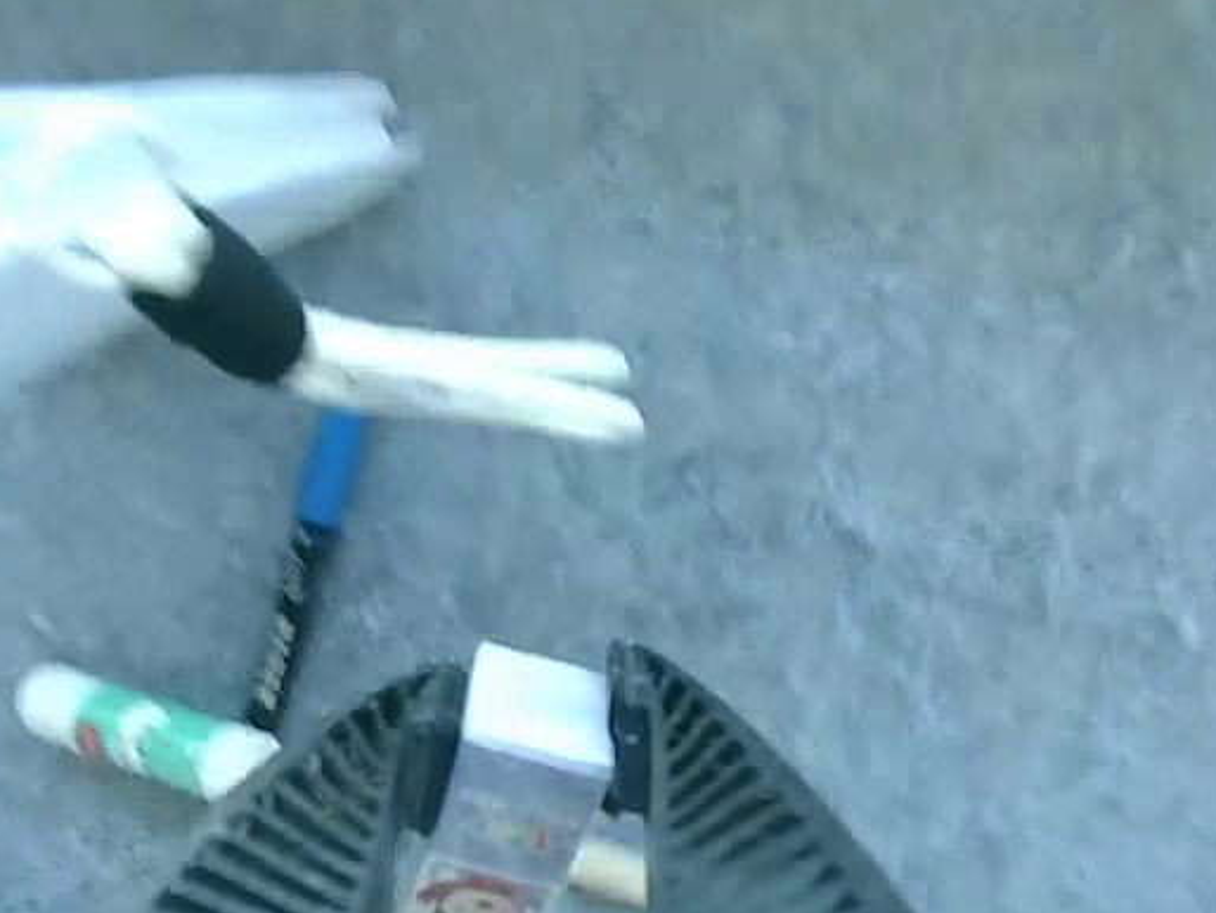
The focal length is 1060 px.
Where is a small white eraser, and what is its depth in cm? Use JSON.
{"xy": [505, 840], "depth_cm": 11.8}
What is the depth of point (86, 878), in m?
0.311
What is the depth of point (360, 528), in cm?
30.7
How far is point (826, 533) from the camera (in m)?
0.275
